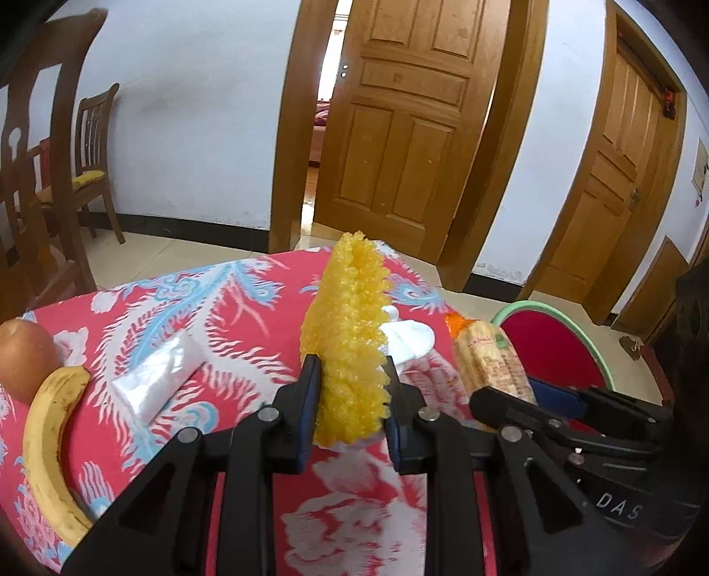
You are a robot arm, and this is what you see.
| viewer distance to the spot at <170, 188> | 108.1 centimetres |
| deeper object, the spot at <387, 234> vs the spot at <292, 184> | the spot at <387, 234> |
| proximity winner the spot at <334, 240> vs the spot at <392, 95> | the spot at <392, 95> |
| distance from camera to the spot at <376, 354> | 10.0 centimetres |
| distance from camera to the spot at <378, 151> | 126.7 centimetres |
| 3D dist the spot at <170, 188> to the spot at <378, 151> | 109.0 centimetres |
